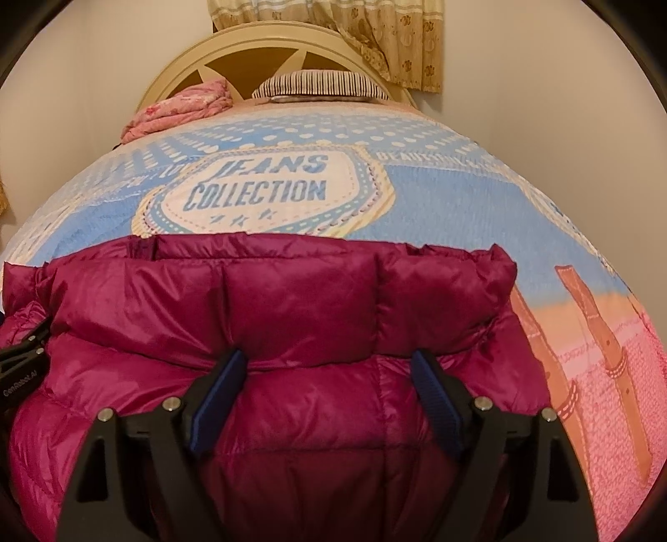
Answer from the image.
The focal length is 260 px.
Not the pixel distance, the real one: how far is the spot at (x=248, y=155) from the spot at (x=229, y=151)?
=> About 63 mm.
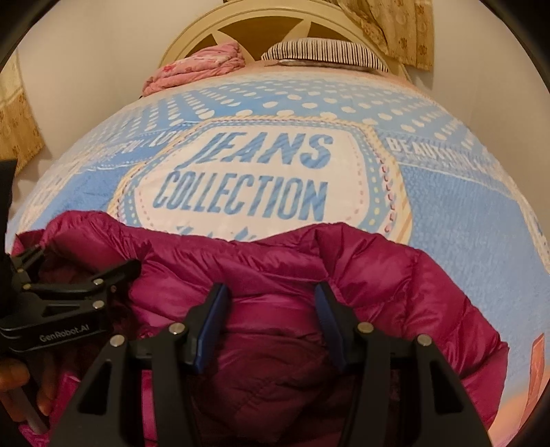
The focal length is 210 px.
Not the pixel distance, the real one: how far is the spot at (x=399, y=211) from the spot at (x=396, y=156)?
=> About 101 mm.
